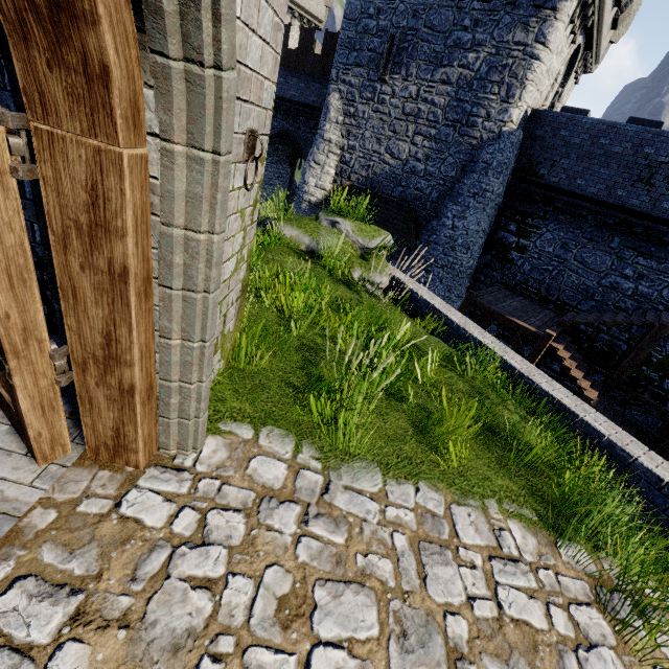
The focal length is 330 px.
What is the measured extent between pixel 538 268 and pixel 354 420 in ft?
52.5

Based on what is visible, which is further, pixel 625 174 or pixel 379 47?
pixel 379 47

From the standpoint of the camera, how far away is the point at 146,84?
1.43 metres

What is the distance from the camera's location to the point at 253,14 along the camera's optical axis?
2.00 metres

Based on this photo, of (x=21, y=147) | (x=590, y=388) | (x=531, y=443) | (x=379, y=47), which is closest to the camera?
(x=21, y=147)

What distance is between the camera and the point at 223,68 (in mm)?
1407

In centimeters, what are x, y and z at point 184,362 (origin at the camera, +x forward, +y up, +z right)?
(223, -18, -100)

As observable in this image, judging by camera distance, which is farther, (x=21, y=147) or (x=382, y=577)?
(x=382, y=577)

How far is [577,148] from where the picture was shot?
13586mm

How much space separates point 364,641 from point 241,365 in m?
2.57

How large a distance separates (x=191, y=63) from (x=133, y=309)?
3.91ft

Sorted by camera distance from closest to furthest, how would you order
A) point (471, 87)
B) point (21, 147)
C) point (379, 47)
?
point (21, 147), point (471, 87), point (379, 47)

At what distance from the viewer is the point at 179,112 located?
4.84ft

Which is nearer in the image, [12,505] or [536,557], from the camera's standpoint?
[12,505]

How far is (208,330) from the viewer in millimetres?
2146

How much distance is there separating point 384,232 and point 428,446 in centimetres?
583

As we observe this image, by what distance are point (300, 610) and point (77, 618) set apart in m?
1.20

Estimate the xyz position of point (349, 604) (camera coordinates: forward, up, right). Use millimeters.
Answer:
(2152, -1739, 98)

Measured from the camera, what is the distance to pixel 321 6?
25719 millimetres

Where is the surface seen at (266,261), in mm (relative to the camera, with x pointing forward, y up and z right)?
(6625, 1439, -1356)

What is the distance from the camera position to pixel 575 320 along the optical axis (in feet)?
40.7

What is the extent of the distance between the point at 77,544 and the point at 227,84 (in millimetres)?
2679

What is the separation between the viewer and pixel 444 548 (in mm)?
2652
